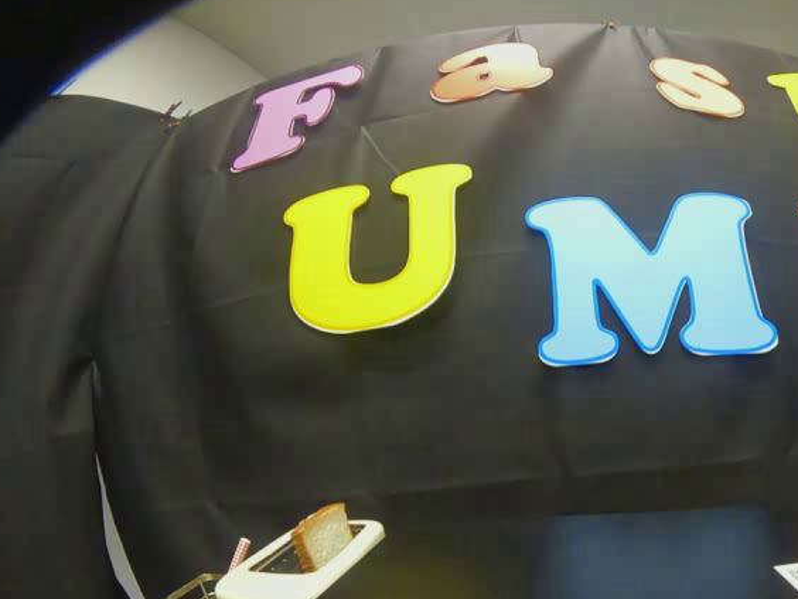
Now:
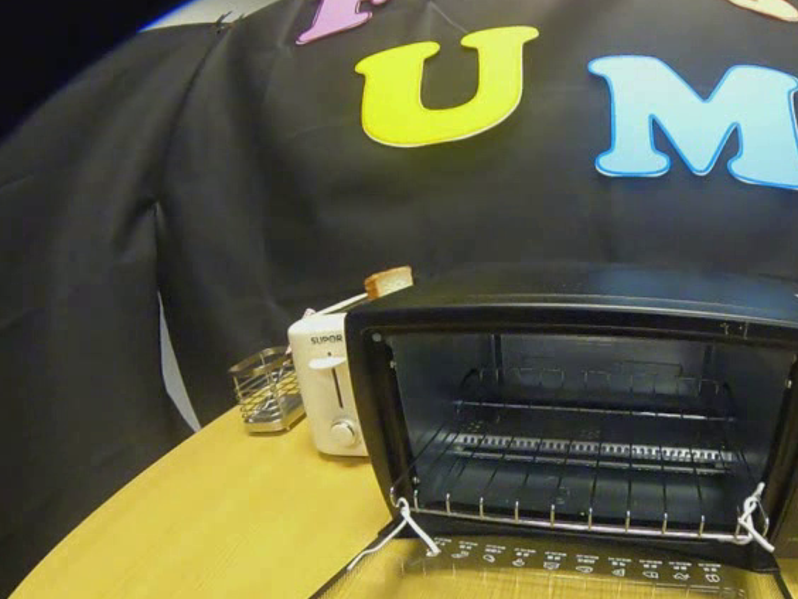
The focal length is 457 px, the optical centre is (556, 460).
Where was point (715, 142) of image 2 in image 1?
[665, 308]
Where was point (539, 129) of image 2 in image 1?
[476, 306]
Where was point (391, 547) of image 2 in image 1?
out of view
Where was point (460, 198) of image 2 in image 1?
[394, 400]
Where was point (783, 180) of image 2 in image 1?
[739, 344]
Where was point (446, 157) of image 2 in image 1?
[379, 344]
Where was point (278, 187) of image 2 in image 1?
[209, 368]
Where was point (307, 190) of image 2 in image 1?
[238, 376]
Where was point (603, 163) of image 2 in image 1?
[547, 350]
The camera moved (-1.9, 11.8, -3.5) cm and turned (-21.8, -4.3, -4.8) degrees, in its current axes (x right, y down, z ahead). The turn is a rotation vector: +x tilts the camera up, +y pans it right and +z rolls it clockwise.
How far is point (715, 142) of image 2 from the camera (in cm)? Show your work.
Same point in image 1: (665, 308)
Lens distortion: too large to triangulate
Depth by eye ≈ 46.3 cm
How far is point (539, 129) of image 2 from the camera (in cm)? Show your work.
Same point in image 1: (476, 306)
Lens distortion: too large to triangulate
Depth by eye ≈ 47.8 cm
